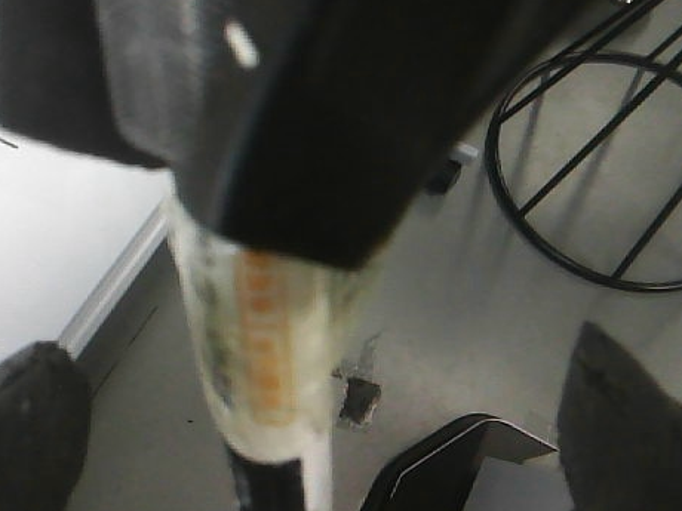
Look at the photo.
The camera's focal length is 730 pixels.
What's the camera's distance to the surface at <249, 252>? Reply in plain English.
From the viewpoint of this photo, the surface at <249, 252> is 6.4cm away.
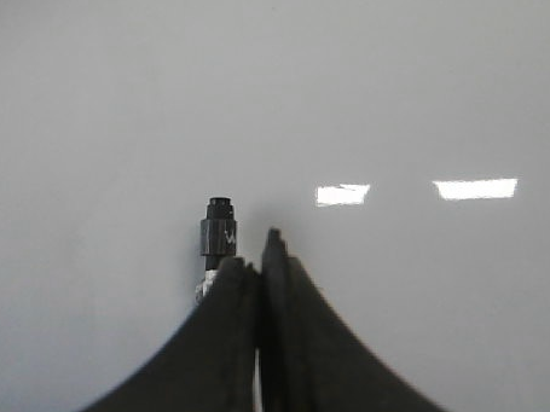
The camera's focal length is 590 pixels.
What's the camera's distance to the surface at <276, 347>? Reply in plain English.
From the viewpoint of this photo, the surface at <276, 347> is 10.2cm away.
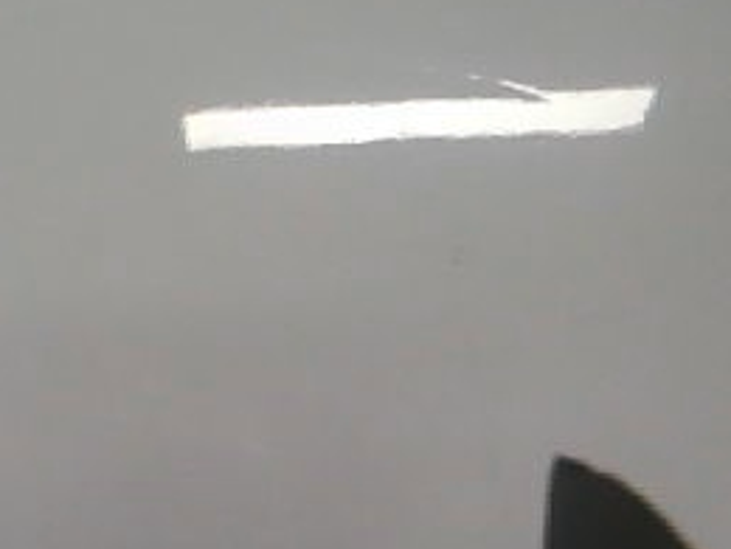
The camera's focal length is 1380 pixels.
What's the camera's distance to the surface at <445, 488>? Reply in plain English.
From the viewpoint of this photo, the surface at <445, 488> is 40.2cm away.
